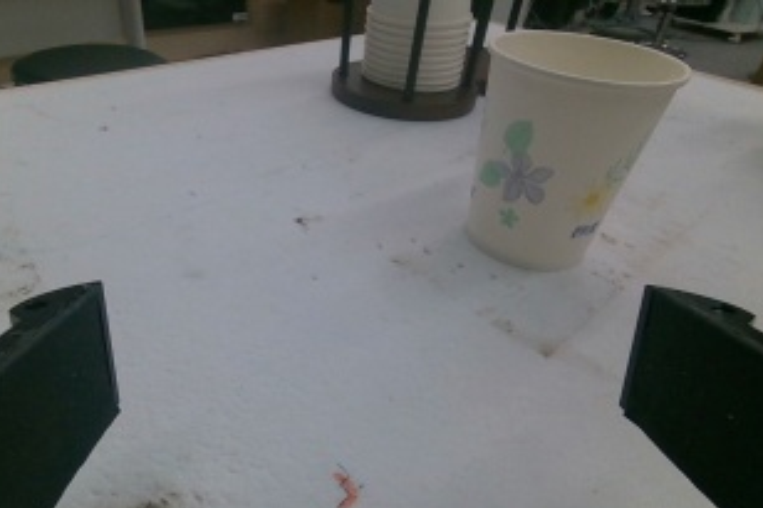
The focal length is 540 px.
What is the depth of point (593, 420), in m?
0.16
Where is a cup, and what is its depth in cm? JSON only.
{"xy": [568, 149], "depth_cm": 19.4}
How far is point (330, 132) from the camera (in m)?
0.34
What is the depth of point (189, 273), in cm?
21.0
